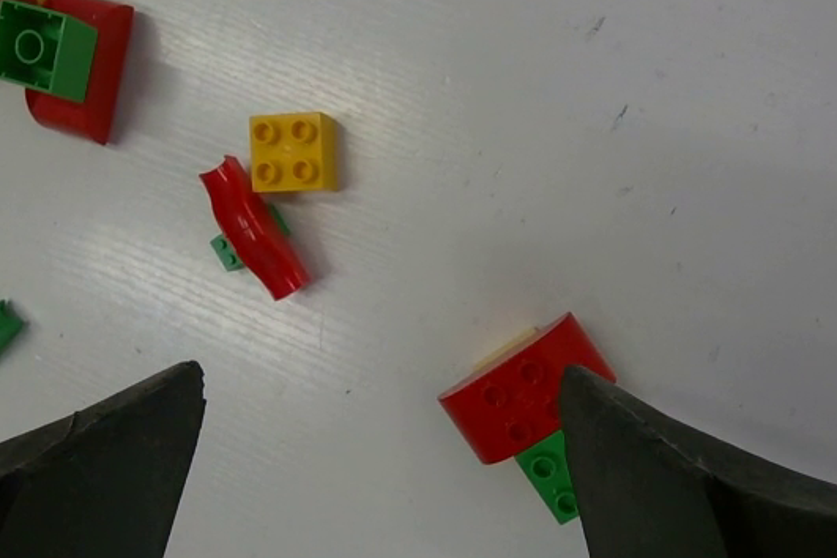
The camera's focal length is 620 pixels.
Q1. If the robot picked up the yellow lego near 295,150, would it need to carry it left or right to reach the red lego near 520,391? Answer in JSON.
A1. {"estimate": "right"}

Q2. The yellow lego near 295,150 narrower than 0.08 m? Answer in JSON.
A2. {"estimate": true}

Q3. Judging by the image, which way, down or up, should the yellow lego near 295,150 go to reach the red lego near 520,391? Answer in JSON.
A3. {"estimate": "down"}

